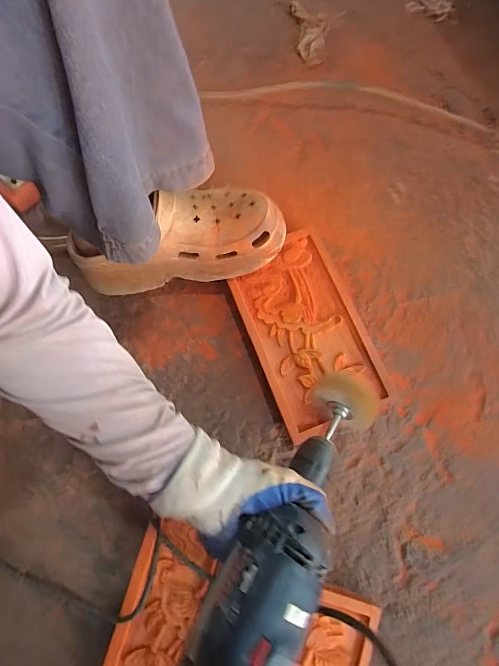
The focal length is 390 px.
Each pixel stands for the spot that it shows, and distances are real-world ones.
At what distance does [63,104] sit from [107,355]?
0.174 meters

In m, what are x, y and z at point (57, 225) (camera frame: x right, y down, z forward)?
(-0.265, -0.148, 0.535)

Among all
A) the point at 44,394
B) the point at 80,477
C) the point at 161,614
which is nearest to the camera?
the point at 44,394

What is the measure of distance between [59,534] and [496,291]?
0.625 m

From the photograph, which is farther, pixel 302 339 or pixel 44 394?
pixel 302 339

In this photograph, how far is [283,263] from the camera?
500 millimetres

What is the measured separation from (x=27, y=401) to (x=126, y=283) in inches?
9.16

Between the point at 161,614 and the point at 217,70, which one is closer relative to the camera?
the point at 161,614

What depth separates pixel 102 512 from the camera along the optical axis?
0.448 metres

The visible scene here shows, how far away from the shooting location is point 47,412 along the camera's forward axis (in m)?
0.280

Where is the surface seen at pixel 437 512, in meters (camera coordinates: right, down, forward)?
(0.219, 0.209, 0.451)

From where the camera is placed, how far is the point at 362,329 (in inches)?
18.94

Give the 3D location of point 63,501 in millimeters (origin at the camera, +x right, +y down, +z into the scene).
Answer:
(-216, 197, 451)

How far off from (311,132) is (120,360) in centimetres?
47.7

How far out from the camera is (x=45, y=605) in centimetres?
42.9

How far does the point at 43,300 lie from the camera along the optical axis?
0.852 feet

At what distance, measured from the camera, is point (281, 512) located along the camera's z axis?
0.322 metres

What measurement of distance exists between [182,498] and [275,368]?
0.211 metres

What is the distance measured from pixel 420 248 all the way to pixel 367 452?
0.286m

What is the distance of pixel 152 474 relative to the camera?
11.56 inches

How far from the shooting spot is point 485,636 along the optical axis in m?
0.418

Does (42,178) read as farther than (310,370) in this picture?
No

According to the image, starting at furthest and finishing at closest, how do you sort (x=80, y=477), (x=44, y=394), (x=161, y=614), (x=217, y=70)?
1. (x=217, y=70)
2. (x=80, y=477)
3. (x=161, y=614)
4. (x=44, y=394)
